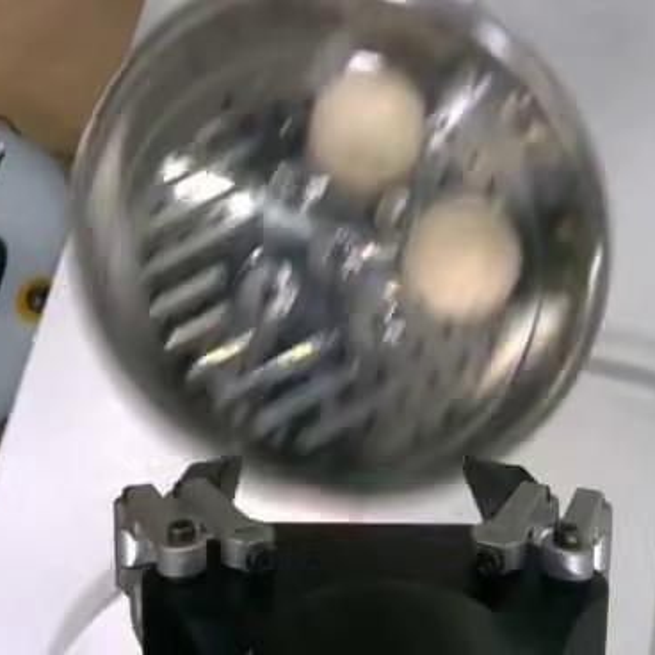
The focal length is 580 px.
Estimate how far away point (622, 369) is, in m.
0.560
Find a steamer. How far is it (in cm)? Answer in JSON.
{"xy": [214, 339], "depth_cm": 36.0}
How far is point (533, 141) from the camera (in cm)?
36.5
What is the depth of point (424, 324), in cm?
38.0
